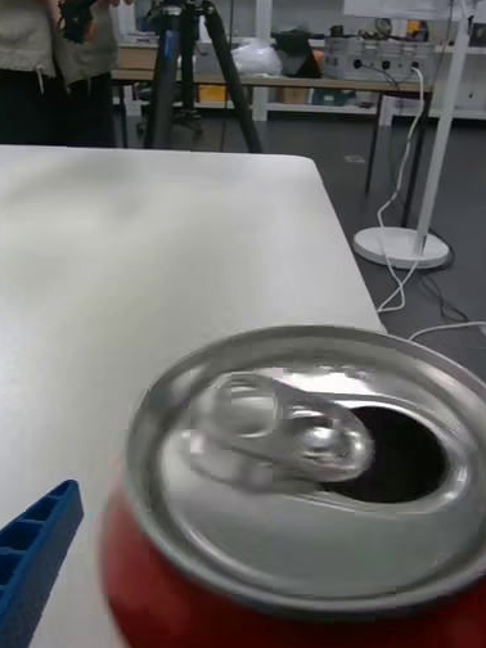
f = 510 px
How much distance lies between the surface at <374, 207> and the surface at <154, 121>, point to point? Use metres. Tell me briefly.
From the surface at <374, 207> to the surface at <154, 121> it is 2.095 m.
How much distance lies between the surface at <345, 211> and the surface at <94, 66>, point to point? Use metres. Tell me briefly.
From the surface at <345, 211> to the surface at <94, 66> it is 1.957 m.
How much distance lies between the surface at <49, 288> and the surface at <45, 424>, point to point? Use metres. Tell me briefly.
From the surface at <49, 288> to the surface at <45, 424> it is 0.168 m.
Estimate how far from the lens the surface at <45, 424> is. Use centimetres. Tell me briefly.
The surface at <45, 424> lies at roughly 25.9 cm from the camera.
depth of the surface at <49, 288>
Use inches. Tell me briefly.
The surface at <49, 288> lies at roughly 15.7 in from the camera.
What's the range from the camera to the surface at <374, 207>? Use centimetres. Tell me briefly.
The camera sees the surface at <374, 207> at a depth of 308.8 cm.
